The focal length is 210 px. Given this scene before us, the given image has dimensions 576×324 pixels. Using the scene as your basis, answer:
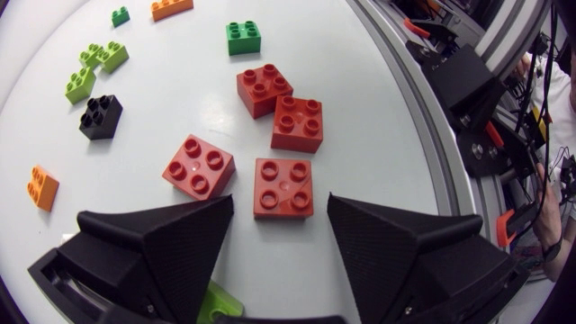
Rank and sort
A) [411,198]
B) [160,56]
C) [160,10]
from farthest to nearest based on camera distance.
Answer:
1. [160,10]
2. [160,56]
3. [411,198]

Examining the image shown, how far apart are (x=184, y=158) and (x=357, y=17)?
12.94 inches

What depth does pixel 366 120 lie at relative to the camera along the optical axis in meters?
0.161

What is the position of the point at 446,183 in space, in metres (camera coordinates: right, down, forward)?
(0.135, 0.029, 0.121)

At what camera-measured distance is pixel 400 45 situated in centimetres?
17.9

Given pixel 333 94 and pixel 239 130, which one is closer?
pixel 239 130

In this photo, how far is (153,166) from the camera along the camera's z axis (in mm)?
121

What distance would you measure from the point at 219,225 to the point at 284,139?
6.4 cm

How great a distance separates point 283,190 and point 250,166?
0.110ft

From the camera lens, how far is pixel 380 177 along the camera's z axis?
0.137 metres

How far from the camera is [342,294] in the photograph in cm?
9.6

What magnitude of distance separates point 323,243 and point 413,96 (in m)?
0.161

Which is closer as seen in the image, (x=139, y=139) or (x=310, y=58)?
(x=139, y=139)

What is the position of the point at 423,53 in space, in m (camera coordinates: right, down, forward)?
(0.152, -0.097, 0.158)

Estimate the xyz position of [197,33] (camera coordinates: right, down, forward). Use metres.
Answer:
(-0.093, -0.130, 0.198)

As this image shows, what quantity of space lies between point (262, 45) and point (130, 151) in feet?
0.524

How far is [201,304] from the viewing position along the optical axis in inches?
2.76

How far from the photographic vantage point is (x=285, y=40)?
202 millimetres

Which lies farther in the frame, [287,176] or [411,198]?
[411,198]

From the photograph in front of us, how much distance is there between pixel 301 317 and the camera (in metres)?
0.088

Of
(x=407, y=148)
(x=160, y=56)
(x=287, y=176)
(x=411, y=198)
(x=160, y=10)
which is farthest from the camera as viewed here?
(x=160, y=10)

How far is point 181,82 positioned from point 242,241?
139mm

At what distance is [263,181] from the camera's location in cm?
10.8
